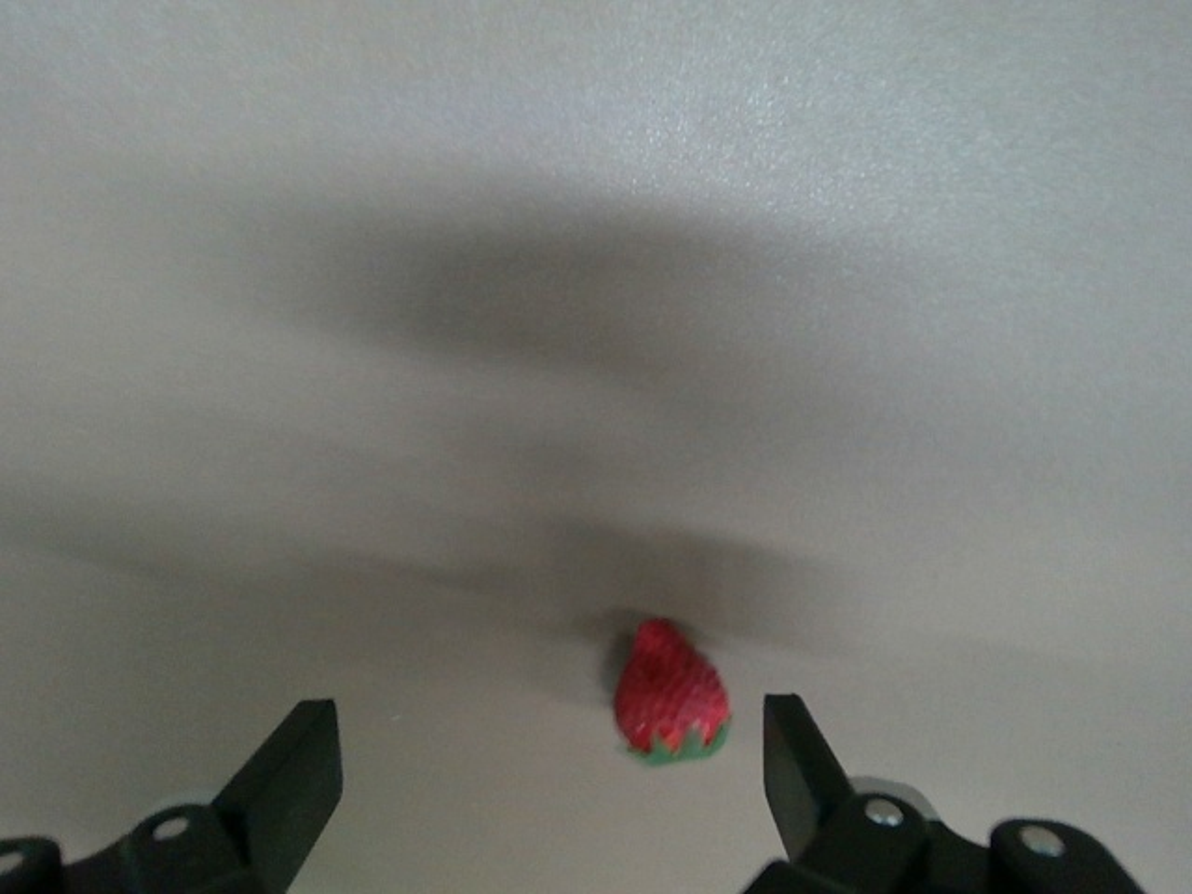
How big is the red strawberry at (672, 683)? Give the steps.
Actual size ≈ 3.5 cm
Endpoints: (672, 624), (672, 758)
Apparent size = 758 − 624 = 134 px
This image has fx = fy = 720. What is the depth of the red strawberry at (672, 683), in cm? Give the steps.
Distance = focal length × actual size ÷ apparent size = 720 × 3.5 ÷ 134 = 18.8 cm
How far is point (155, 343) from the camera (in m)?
0.190
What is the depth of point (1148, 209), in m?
0.156
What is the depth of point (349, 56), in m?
0.163
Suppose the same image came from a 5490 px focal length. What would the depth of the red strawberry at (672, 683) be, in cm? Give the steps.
Distance = focal length × actual size ÷ apparent size = 5490 × 3.5 ÷ 134 = 143.4 cm
